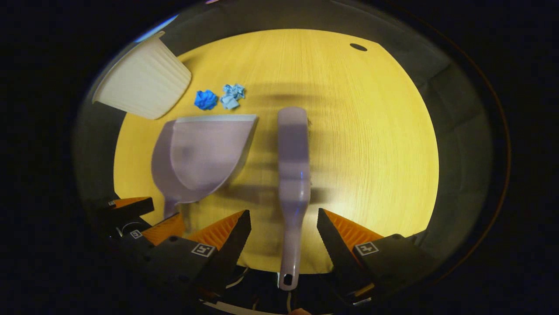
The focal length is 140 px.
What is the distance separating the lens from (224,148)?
0.210 metres

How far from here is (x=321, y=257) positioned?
0.541 ft

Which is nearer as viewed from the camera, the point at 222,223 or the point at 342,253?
the point at 342,253

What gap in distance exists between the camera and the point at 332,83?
7.84 inches

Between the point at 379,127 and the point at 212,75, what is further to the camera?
the point at 212,75

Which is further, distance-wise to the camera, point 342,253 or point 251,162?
point 251,162

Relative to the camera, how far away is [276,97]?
0.210 meters

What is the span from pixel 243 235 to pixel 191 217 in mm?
165

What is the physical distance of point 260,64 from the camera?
0.749 feet

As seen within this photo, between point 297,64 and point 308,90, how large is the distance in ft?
0.277

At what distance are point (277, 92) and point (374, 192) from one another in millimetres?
239

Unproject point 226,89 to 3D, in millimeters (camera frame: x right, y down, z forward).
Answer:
(-98, -146, 208)

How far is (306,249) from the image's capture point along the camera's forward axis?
0.171 meters

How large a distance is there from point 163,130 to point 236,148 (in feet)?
0.611

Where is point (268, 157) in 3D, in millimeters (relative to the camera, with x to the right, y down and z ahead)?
(-17, -6, 199)

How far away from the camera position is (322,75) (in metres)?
0.204

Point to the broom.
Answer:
[293,162]

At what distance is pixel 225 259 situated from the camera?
0.213ft
